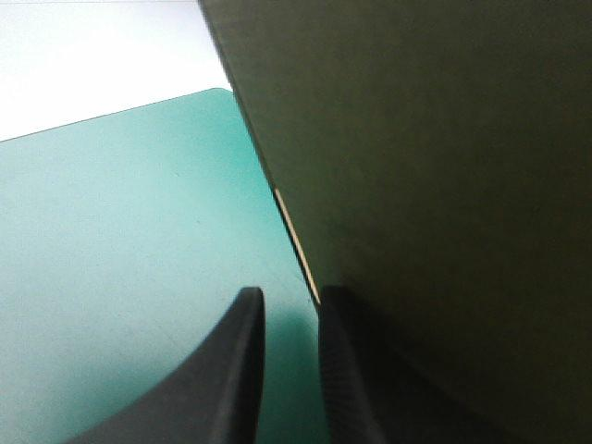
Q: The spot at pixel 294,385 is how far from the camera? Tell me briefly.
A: 18.7 inches.
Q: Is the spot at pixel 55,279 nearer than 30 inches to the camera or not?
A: Yes
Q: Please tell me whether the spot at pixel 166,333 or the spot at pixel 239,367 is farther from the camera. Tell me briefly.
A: It would be the spot at pixel 166,333.
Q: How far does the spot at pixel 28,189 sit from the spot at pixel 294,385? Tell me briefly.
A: Close to 14.0 inches.
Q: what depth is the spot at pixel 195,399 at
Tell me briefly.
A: 2.8 inches or so.
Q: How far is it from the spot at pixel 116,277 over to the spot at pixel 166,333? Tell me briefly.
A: 3.2 inches or so.
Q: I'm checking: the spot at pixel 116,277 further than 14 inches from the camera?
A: Yes
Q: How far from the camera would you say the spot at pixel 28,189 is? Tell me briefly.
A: Approximately 19.9 inches.
